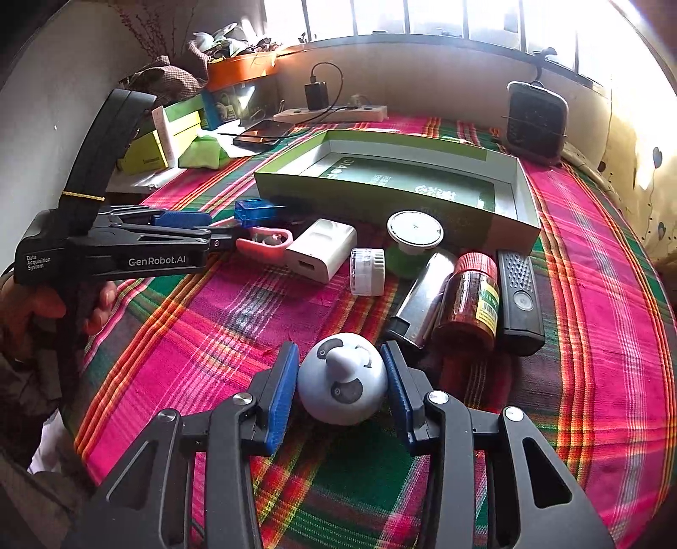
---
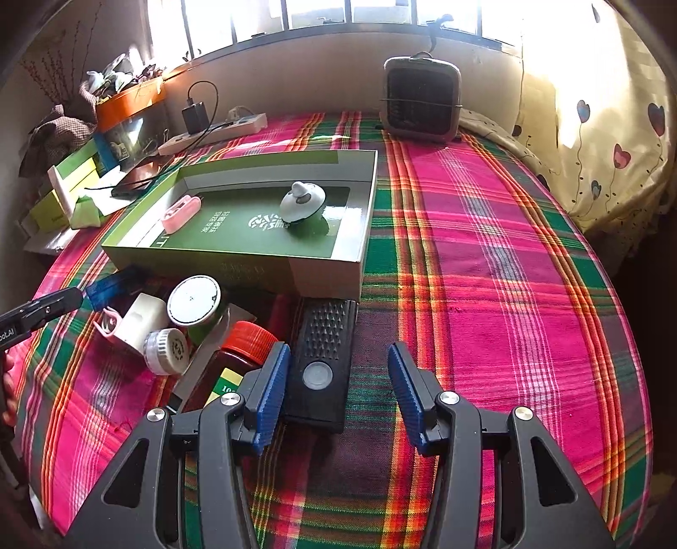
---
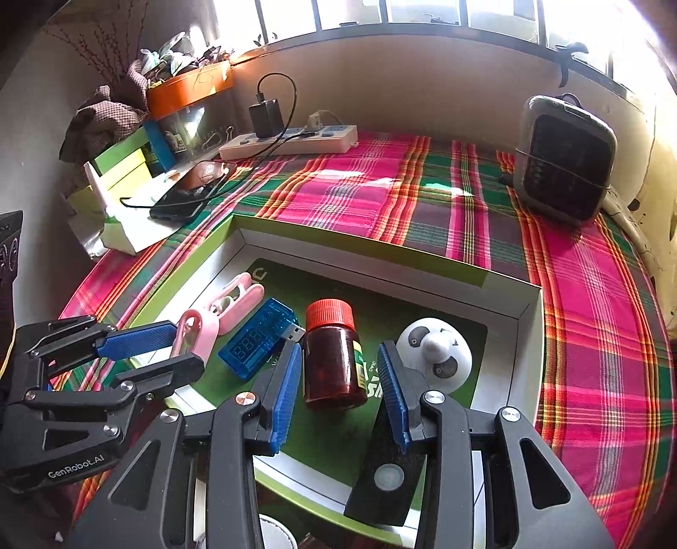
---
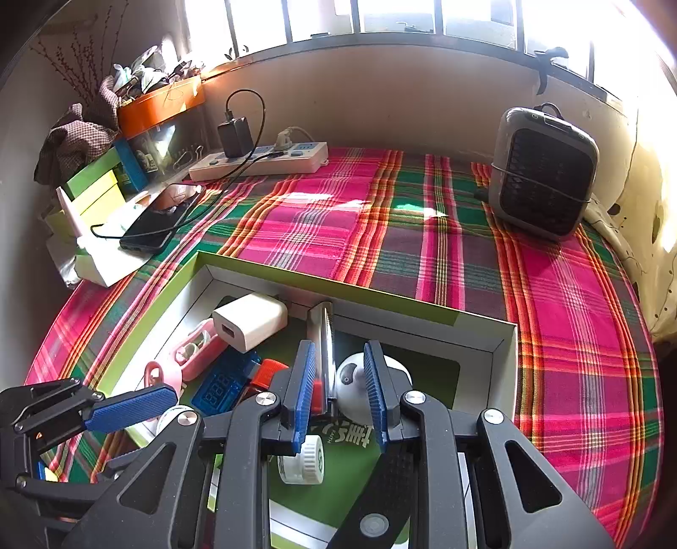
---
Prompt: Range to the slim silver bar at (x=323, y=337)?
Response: About 15.5 centimetres

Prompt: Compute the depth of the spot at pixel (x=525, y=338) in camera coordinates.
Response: About 15.3 centimetres

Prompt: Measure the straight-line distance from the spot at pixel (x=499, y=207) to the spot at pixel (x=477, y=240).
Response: About 5.7 centimetres

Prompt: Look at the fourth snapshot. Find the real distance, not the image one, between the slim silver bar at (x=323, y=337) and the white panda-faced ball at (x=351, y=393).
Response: About 4.0 centimetres

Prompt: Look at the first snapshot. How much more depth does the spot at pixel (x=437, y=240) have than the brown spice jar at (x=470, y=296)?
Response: About 2.9 centimetres

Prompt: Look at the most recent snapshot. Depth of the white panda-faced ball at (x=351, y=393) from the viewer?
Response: About 12.7 centimetres

